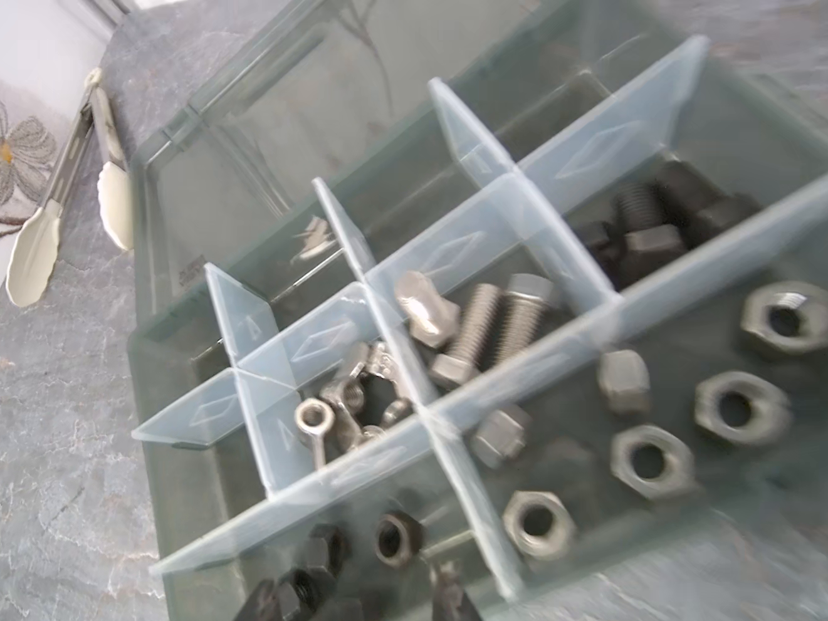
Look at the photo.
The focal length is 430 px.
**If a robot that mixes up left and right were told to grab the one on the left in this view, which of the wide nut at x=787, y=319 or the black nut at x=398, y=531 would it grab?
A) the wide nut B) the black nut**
A) the wide nut

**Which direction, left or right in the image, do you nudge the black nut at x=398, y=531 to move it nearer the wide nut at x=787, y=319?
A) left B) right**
B) right

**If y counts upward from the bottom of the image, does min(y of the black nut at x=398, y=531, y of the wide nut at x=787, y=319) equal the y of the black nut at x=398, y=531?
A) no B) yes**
B) yes

